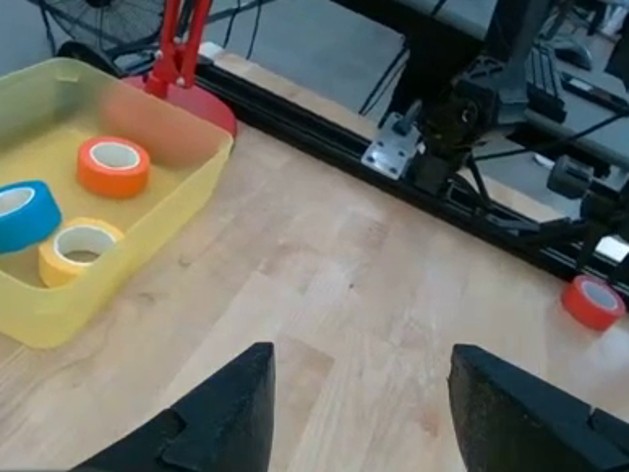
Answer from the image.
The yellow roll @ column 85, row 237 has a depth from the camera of 40 centimetres.
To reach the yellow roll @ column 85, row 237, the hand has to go left.
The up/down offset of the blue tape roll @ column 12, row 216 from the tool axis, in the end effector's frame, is 3 centimetres down.
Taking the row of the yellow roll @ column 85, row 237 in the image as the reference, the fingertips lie below it.
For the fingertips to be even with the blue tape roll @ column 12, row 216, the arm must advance 25 centimetres.
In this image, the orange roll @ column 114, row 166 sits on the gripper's left.
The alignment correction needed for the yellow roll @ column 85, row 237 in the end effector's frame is 18 centimetres left and 6 centimetres down.
